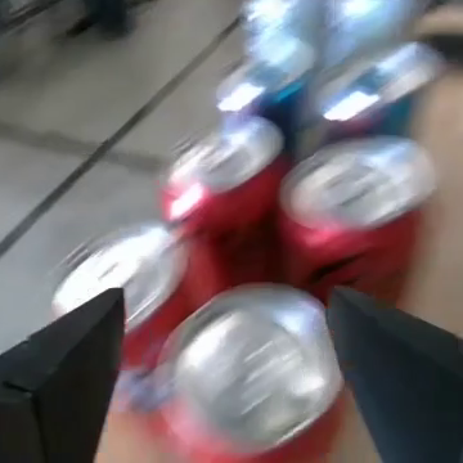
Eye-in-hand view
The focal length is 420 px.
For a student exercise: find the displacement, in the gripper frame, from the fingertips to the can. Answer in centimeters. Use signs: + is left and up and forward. (-1.0, -2.7, 1.5)
